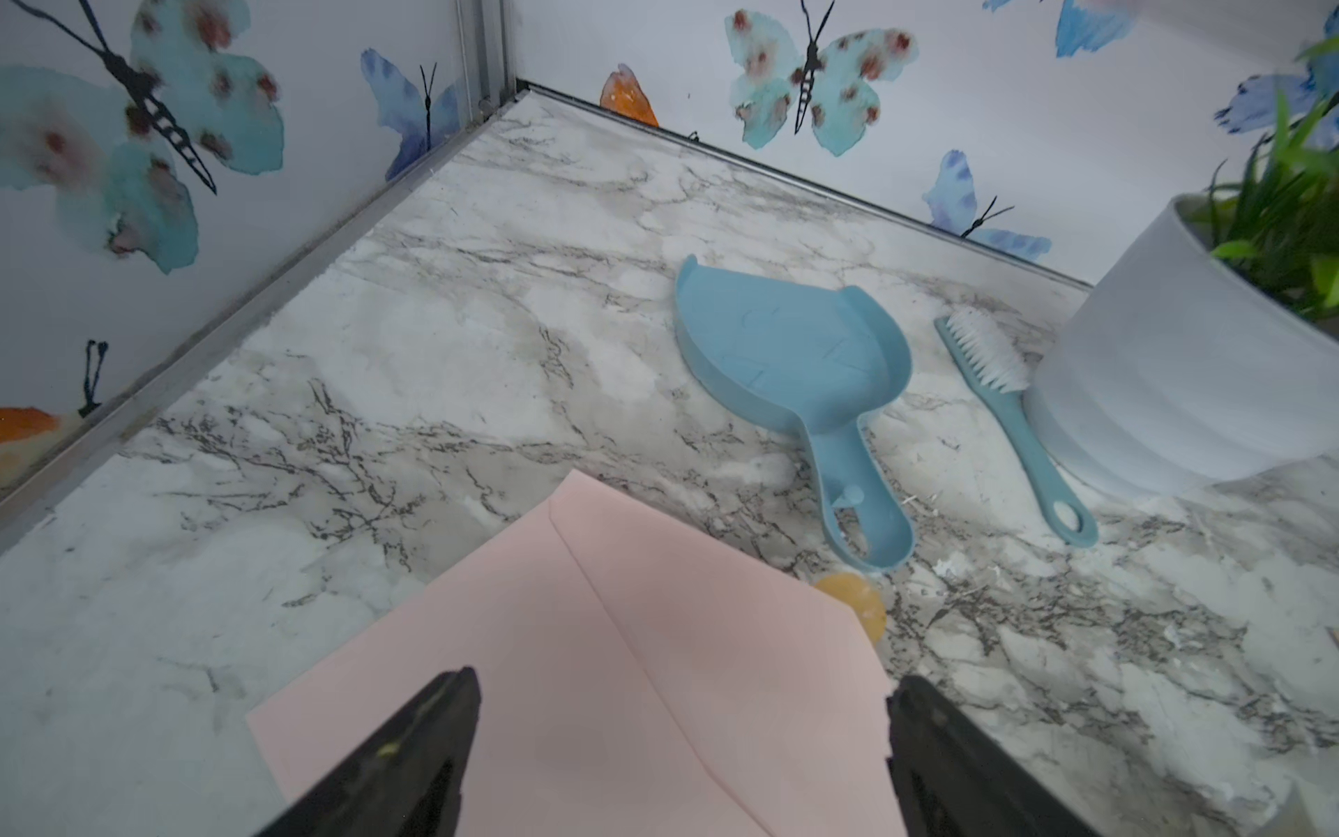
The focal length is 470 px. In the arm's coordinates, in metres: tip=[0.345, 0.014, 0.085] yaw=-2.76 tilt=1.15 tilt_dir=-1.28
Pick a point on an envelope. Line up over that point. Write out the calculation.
Envelope: at (685, 690)
Going straight down, the gripper lands at: (627, 745)
Offset right in the image ≈ 0.020 m
Offset up in the image ≈ 0.017 m
Image right, in the arm's axes = (cos(yaw), sin(yaw)) = (cos(-2.76), sin(-2.76)) = (-0.928, -0.372)
Image up, in the arm's axes = (-sin(yaw), cos(yaw)) = (0.372, -0.928)
Move = offset right × image right + offset up × image up = 0.020 × (-0.928, -0.372) + 0.017 × (0.372, -0.928) = (-0.012, -0.023) m
New position = tip + move = (0.345, 0.014) + (-0.012, -0.023) = (0.333, -0.009) m
Distance to move = √((-0.012)² + (-0.023)²) = 0.026 m
Lined up already (within 0.02 m)? 0.026 ≥ 0.02, so no
